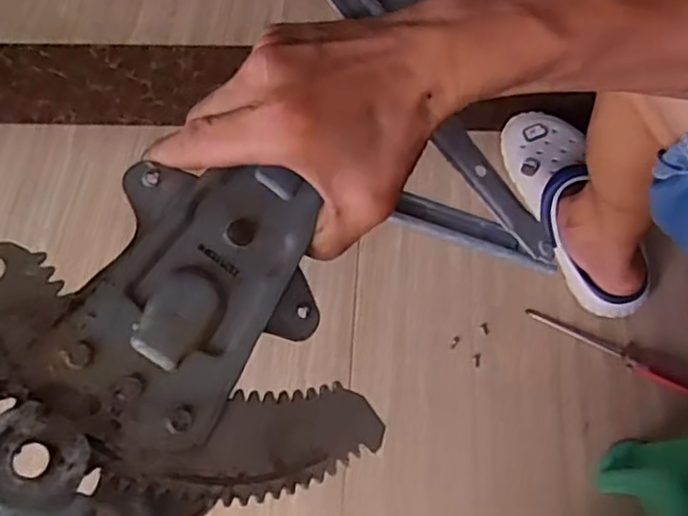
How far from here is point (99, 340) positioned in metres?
0.252

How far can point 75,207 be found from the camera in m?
0.914

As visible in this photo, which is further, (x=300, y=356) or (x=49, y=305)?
(x=300, y=356)

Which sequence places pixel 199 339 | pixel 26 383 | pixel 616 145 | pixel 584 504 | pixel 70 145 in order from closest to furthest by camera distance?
1. pixel 26 383
2. pixel 199 339
3. pixel 616 145
4. pixel 584 504
5. pixel 70 145

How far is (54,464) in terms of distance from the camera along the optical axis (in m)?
0.232

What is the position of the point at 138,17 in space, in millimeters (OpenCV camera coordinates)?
(-334, -398, 1069)

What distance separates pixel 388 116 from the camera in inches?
11.48

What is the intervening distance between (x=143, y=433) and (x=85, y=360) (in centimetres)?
3.3

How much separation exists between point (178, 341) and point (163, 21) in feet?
3.043

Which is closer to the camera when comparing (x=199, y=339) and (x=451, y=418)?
(x=199, y=339)

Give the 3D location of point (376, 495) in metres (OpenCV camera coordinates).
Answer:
(0.040, 0.259, 0.789)

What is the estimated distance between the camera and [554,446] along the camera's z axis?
788 mm

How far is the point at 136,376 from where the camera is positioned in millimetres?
253

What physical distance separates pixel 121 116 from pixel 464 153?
737 mm

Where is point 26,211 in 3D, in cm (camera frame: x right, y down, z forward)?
(-42.3, -7.0, 92.0)

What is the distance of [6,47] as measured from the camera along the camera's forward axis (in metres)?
1.040

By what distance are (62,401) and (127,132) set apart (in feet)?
2.565

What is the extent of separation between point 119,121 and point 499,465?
69.8 centimetres

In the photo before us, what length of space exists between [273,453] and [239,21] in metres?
0.923

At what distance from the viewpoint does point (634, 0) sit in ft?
0.967

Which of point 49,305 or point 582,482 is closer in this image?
point 49,305

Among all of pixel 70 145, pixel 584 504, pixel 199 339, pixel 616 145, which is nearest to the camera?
pixel 199 339

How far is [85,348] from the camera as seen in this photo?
0.249 metres
